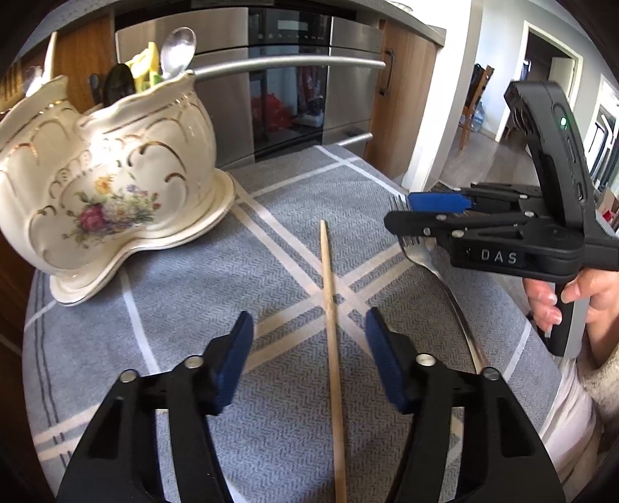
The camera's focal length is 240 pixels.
Operator: Tell me the distance from the camera to point (413, 197). Measure in m. A rough figure will do.
Robot: 0.19 m
Operator: Between point (445, 245) and point (346, 284), which is further from where the shot was taken?
Robot: point (346, 284)
Operator: How far off is point (259, 88) from whoever took this picture (m)? A rough figure will do.
Robot: 0.33 m
Operator: Any idea how far point (403, 364) is from point (399, 239) (m)? A rough figure will do.
Robot: 0.12 m
